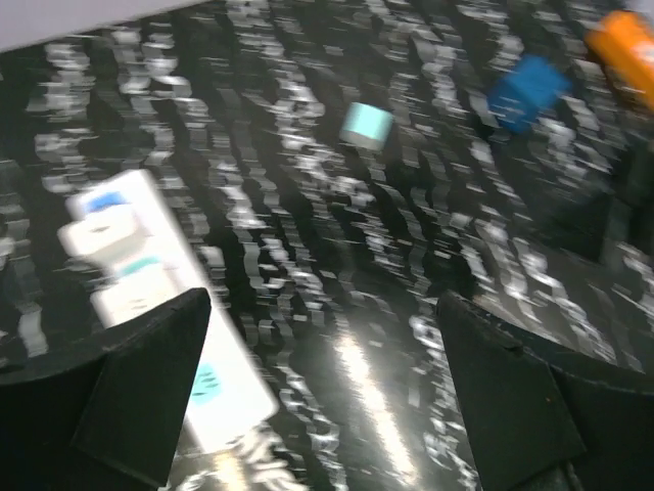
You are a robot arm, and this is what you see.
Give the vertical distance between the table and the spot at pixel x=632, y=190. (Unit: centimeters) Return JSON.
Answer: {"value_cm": 22.4}
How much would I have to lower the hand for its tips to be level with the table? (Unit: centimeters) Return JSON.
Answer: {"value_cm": 30.5}
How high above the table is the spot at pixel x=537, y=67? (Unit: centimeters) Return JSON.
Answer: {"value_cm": 5.9}
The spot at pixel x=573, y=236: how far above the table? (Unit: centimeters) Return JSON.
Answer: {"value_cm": 16.3}
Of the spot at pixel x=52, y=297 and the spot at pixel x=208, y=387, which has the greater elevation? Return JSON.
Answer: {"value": "spot at pixel x=208, y=387"}
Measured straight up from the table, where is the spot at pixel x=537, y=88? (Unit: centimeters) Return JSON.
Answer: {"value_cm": 5.9}
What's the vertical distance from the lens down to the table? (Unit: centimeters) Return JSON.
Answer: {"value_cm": 45.4}
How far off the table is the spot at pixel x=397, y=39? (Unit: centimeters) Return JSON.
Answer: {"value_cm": 0.0}
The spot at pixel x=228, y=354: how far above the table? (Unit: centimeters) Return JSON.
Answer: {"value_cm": 2.9}
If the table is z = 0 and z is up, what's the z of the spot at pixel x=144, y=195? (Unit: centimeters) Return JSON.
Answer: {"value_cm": 3.1}
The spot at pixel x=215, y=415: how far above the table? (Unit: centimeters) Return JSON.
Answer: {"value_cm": 3.1}
